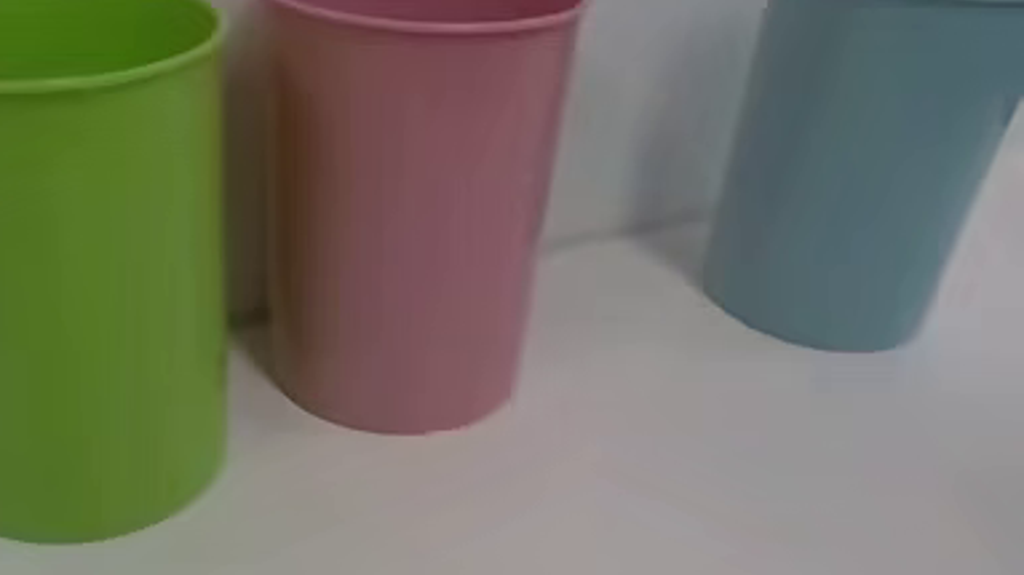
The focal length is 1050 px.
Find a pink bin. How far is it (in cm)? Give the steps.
Position in the image: (418, 183)
Edge pixels: (266, 164), (545, 210)
Size in pixels = √((545 - 266)² + (210 - 164)²) = 283 px
True size ≈ 14.6 cm
Distance from the camera = focal length × true size / size in pixels = 1050 × 14.6 / 283 = 54.2 cm
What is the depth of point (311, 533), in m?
0.52
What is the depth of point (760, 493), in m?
0.56
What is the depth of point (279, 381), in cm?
61.9
